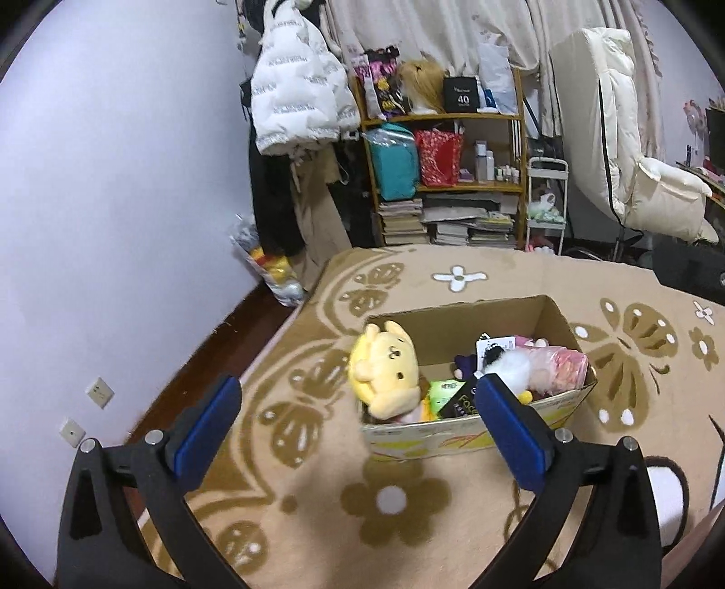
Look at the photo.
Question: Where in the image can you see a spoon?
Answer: I can't see the spoon here.

Question: Can you see a beige flower-pattern carpet? True or false?
Answer: true

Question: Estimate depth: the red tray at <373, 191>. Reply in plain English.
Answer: I can't answer that: there isn't a red tray in the photo.

Question: Tell which is farther away: pixel <510, 477> or pixel <321, 385>. Reply in plain English.
Answer: Farther: pixel <321, 385>

